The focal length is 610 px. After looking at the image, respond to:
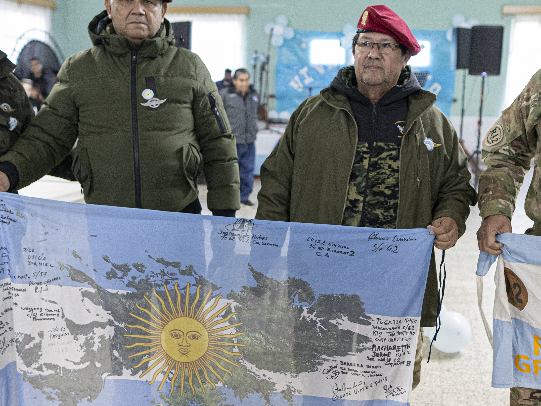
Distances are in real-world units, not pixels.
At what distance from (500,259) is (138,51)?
4.16 feet

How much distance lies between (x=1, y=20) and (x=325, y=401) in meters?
8.88

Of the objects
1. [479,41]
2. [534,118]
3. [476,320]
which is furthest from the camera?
[479,41]

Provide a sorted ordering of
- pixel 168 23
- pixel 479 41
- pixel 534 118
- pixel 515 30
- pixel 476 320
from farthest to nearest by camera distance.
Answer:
pixel 515 30, pixel 479 41, pixel 476 320, pixel 168 23, pixel 534 118

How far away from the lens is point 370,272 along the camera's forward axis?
1.64 m

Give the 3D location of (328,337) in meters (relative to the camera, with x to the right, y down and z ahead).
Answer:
(0.16, 0.37, 1.68)

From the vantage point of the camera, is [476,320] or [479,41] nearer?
[476,320]

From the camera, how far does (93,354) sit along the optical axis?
5.73 ft

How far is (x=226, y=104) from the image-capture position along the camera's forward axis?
6782mm

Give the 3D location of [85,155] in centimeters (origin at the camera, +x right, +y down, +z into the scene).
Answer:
(-60, -15, 199)

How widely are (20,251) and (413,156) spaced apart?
1.15 meters

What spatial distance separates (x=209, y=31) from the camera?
10345mm

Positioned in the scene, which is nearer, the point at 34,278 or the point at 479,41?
the point at 34,278

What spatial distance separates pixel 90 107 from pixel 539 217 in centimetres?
140

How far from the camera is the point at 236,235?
1671mm

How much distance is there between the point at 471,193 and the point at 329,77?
8326mm

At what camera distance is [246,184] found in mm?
6867

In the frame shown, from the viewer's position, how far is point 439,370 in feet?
9.18

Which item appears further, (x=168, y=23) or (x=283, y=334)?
(x=168, y=23)

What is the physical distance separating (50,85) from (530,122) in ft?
25.5

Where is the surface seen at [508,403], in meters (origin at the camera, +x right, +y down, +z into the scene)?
(0.95, 0.80, 2.40)

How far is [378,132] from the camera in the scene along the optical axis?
1747 millimetres

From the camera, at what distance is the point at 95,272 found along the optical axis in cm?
173
